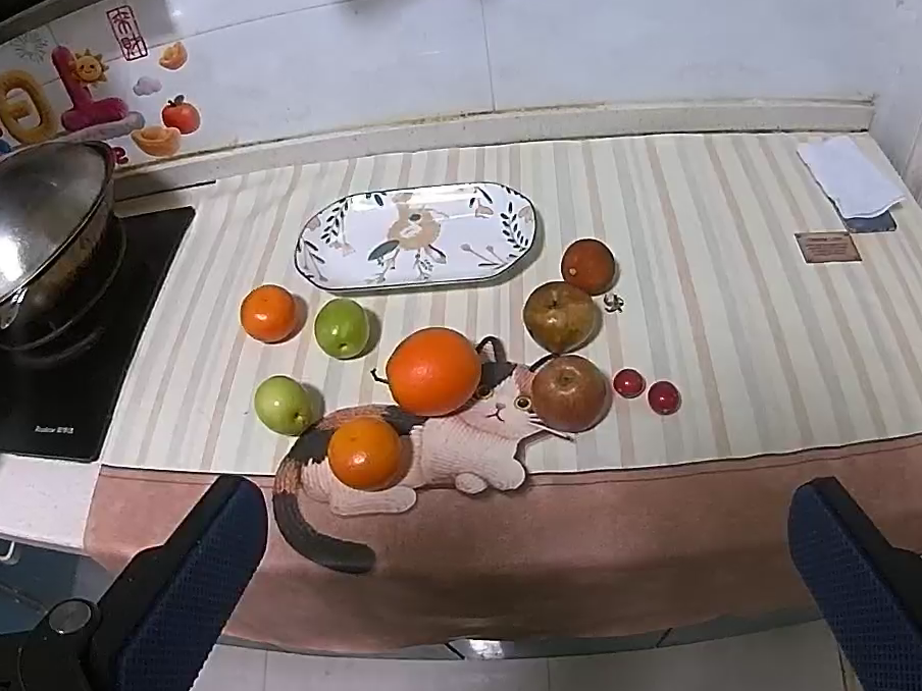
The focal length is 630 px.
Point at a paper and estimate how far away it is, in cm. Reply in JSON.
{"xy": [844, 171], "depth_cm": 72.5}
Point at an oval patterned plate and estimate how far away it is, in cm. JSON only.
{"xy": [442, 236], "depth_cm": 70.8}
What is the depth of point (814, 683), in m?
0.971
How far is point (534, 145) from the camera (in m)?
0.819
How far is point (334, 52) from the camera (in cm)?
72.1
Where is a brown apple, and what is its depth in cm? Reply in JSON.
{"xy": [561, 314], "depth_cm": 56.8}
